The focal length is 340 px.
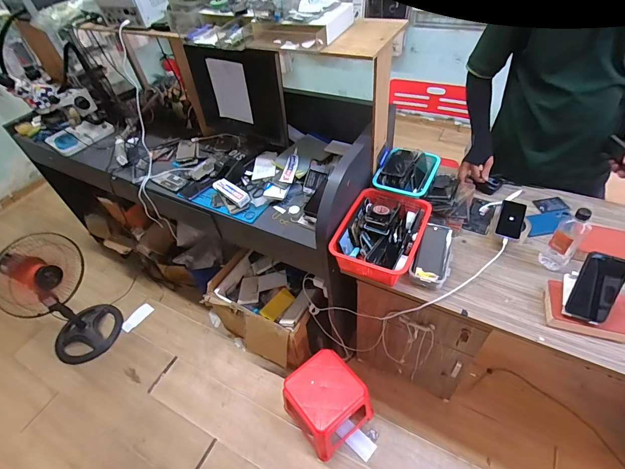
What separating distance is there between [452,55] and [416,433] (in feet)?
7.730

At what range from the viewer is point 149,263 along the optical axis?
1978mm

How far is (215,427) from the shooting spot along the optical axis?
55.74 inches

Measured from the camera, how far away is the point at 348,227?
3.226 ft

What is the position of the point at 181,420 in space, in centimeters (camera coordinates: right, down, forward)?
(-55.0, 78.0, 144.1)

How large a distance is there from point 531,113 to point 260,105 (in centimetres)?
84.4

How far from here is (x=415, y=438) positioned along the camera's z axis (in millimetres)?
1307

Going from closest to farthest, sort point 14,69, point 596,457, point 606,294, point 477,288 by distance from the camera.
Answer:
1. point 606,294
2. point 477,288
3. point 596,457
4. point 14,69

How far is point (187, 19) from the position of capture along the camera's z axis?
104.3 cm

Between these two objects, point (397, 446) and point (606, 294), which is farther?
point (397, 446)

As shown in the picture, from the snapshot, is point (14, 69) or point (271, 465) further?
point (14, 69)

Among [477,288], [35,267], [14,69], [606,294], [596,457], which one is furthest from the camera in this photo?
[14,69]

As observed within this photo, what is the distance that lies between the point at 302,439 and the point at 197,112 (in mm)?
1344

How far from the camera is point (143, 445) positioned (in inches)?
54.14

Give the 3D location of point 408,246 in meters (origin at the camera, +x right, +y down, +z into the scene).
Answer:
(0.258, 0.032, 0.924)

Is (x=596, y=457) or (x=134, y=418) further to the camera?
(x=134, y=418)

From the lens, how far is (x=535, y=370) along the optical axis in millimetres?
1401

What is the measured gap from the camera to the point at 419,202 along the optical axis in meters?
1.018

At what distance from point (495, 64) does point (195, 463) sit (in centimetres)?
177.1

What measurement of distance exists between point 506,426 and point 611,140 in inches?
42.06

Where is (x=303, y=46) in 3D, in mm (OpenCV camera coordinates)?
(-21, -472, 861)

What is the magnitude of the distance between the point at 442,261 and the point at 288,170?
57.0 cm

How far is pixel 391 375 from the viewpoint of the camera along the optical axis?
4.815 ft
